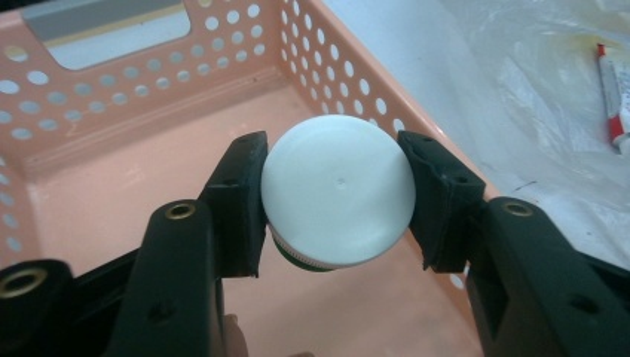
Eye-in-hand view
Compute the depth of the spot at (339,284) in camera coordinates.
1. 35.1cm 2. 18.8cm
2

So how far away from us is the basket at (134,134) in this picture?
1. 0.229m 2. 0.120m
1

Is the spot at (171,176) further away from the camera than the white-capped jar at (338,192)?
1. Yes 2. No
1

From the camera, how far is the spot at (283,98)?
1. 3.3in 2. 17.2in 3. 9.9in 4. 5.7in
3

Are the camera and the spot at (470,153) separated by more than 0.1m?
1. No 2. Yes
2

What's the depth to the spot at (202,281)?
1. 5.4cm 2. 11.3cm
1

